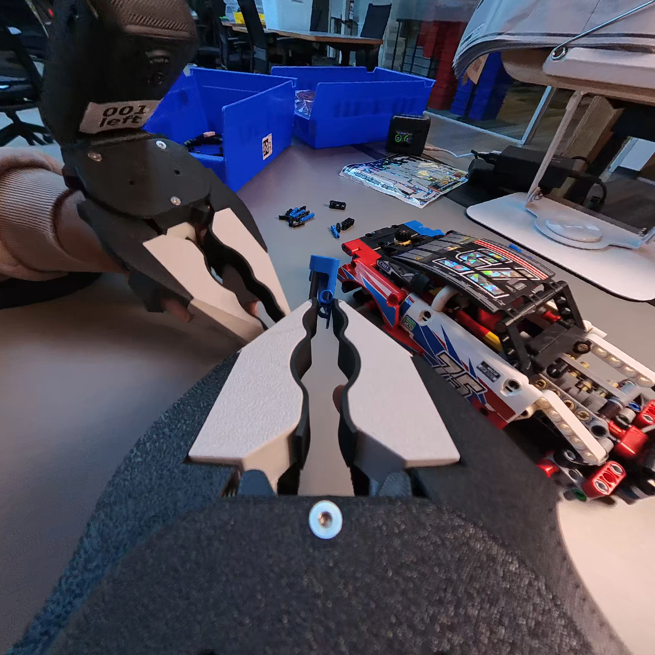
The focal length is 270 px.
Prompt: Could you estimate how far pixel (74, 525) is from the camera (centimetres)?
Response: I'd estimate 13.8 centimetres.

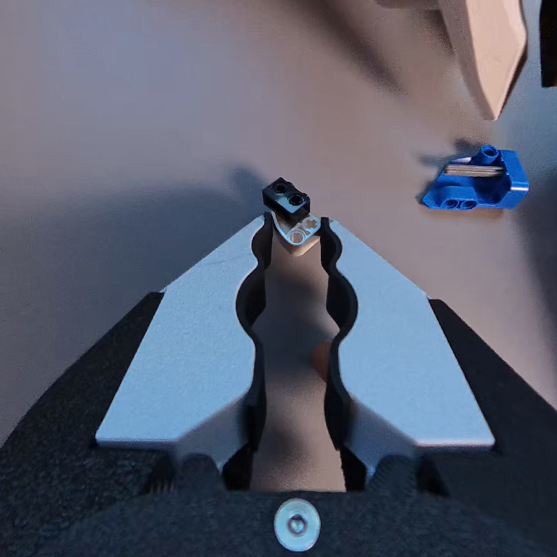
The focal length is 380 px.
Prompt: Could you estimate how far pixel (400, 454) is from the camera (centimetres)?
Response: I'd estimate 6.6 centimetres.

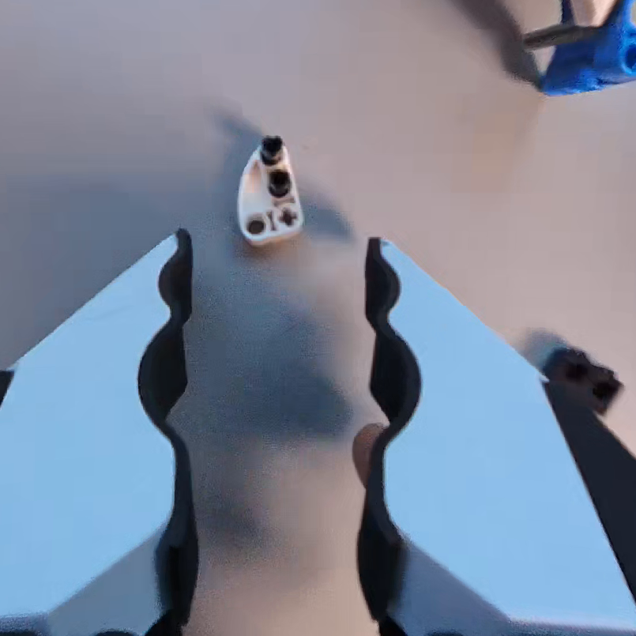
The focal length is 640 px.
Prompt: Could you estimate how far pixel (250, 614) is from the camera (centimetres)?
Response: I'd estimate 15.8 centimetres.

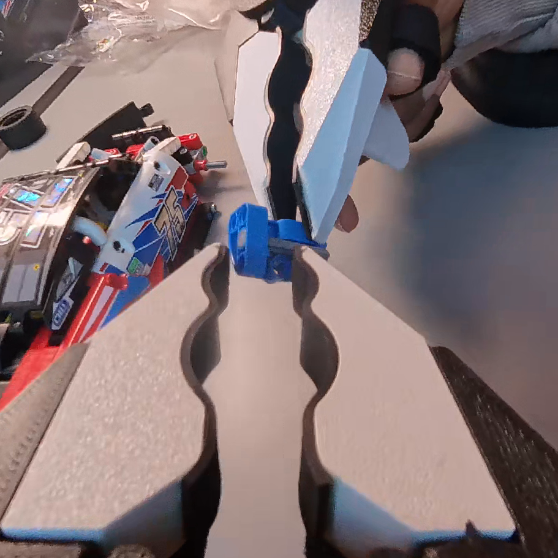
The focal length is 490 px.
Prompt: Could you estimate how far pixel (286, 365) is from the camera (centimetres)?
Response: I'd estimate 22.0 centimetres.

